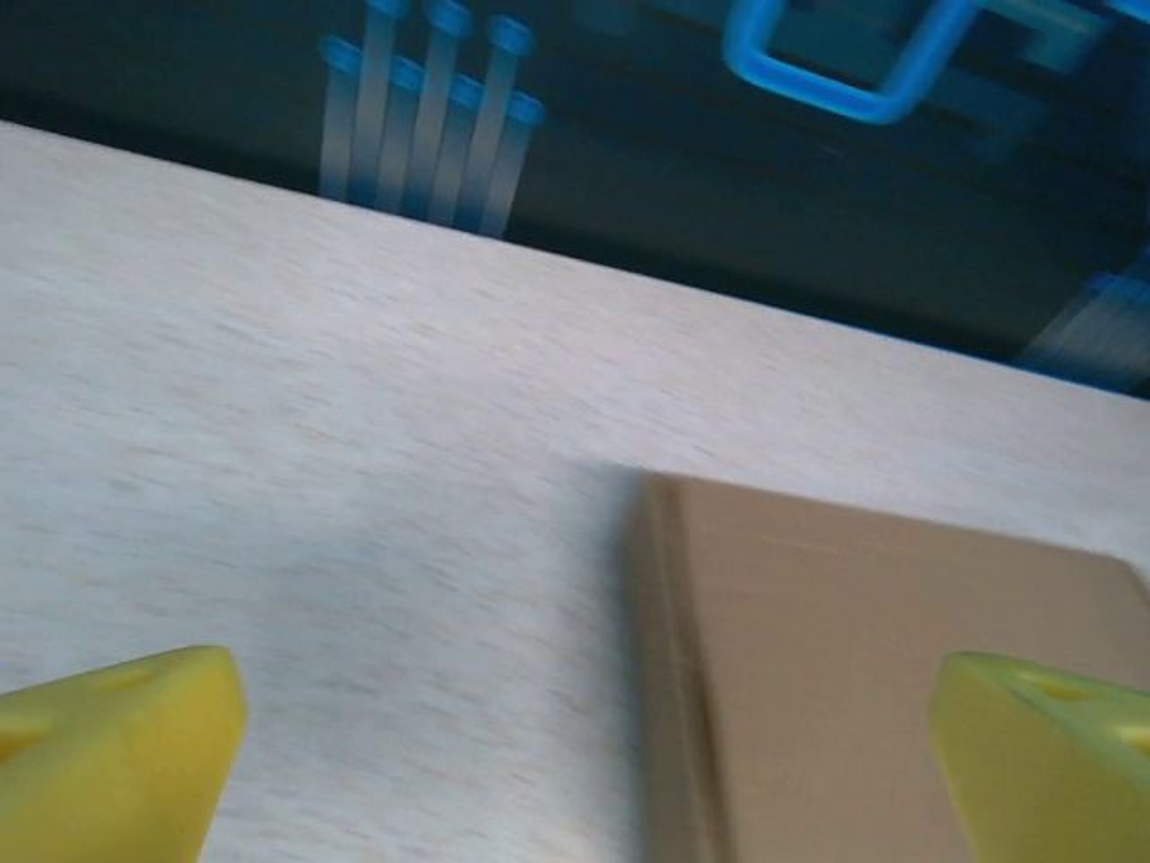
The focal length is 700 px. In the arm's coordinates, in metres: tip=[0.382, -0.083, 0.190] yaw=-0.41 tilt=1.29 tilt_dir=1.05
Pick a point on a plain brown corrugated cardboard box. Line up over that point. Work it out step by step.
Plain brown corrugated cardboard box: pixel (800, 621)
Spot straight below the gripper: below the image
Gap right in the image: about 0.132 m
Gap up in the image: about 0.102 m
Image right, in the arm's axes = (cos(yaw), sin(yaw)) = (cos(-0.41), sin(-0.41)) = (0.917, -0.399)
Image up, in the arm's axes = (-sin(yaw), cos(yaw)) = (0.399, 0.917)
Move = gap right * image right + gap up * image up = 0.132 * (0.917, -0.399) + 0.102 * (0.399, 0.917) = (0.162, 0.041) m
New position = tip + move = (0.382, -0.083) + (0.162, 0.041) = (0.544, -0.042) m
Distance to move = sqrt(0.162^2 + 0.041^2) = 0.167 m
Already lined up (within 0.02 m)? 0.167 >= 0.02, so no
